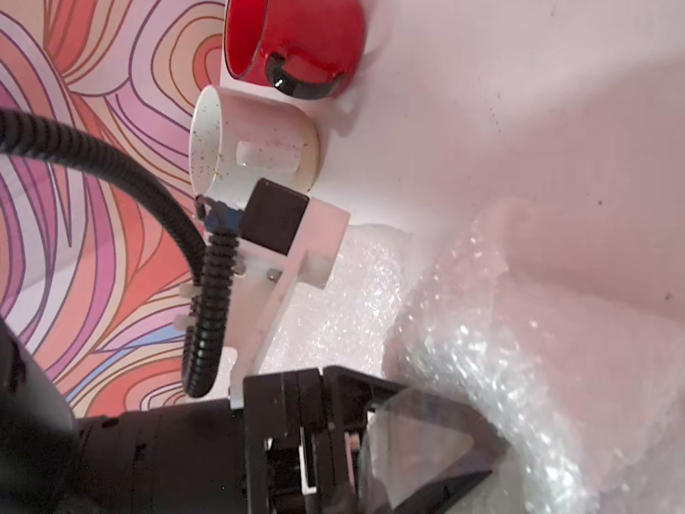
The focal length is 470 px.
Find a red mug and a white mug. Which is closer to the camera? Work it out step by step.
Red mug: at (293, 33), depth: about 32.8 cm
White mug: at (251, 137), depth: about 36.5 cm
Depths: 32.8 < 36.5
Closer to the camera: red mug
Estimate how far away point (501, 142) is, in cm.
26.0
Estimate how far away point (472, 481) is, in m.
0.158
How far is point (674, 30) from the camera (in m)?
0.192
